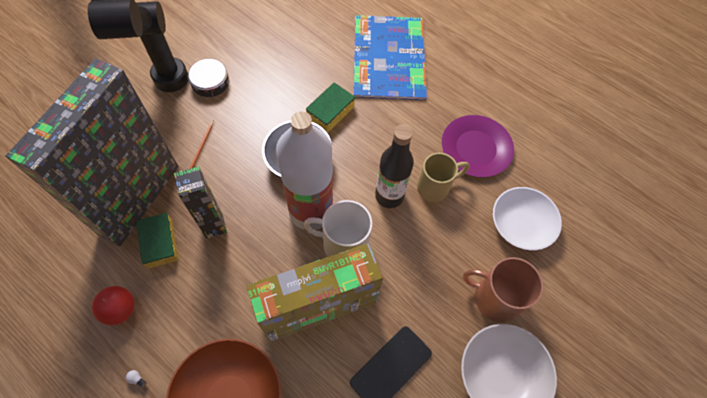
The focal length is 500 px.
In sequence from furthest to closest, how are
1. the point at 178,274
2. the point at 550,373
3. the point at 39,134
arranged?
the point at 178,274
the point at 550,373
the point at 39,134

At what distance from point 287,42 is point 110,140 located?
0.528m

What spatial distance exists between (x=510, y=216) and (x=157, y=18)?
78.3 centimetres

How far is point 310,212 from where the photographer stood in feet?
2.930

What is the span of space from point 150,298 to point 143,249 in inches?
3.60

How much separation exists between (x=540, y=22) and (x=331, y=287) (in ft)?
2.941

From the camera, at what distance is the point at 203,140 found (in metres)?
1.045

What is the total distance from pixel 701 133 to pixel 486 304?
2.210 feet

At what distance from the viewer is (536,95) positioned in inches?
44.63

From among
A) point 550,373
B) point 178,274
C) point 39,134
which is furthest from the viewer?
point 178,274

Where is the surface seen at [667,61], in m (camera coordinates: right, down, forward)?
(0.755, -0.331, 1.192)

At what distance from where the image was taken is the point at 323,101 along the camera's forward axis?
1.063 meters

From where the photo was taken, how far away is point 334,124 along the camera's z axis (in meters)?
1.069

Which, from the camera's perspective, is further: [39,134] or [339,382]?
[339,382]

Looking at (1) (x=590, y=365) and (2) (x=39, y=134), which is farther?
(1) (x=590, y=365)

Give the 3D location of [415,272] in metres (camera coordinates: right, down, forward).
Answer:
(0.117, 0.140, 0.942)

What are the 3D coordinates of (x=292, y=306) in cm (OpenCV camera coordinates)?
(-9.2, 16.0, 74.4)

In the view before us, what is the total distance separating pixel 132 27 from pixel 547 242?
32.41 inches

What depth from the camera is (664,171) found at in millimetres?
1057

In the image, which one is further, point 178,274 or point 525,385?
point 178,274

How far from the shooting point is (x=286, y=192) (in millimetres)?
859

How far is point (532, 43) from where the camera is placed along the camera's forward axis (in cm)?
120.3

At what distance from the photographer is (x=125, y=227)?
935mm
